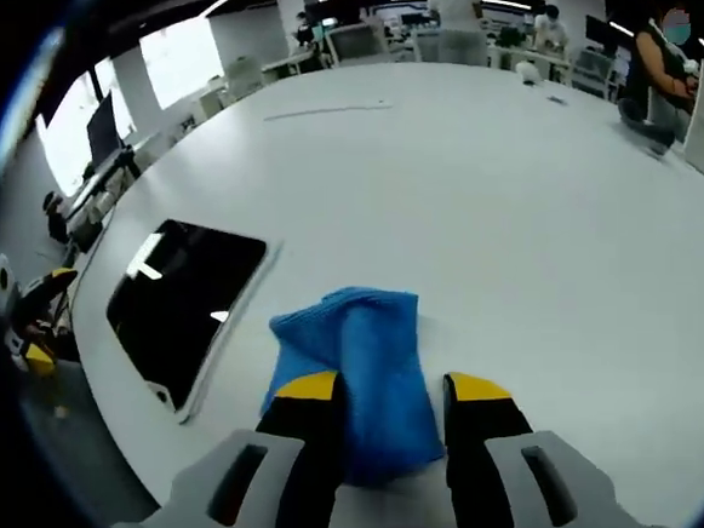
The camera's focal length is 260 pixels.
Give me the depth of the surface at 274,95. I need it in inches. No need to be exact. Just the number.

27

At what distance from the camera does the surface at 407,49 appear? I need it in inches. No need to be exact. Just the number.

72

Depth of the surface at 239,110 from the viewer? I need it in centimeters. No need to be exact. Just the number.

66

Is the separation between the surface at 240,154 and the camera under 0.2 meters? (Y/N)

N

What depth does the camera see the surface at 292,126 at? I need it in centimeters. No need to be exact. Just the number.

40

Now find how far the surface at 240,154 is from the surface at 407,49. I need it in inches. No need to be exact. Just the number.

99

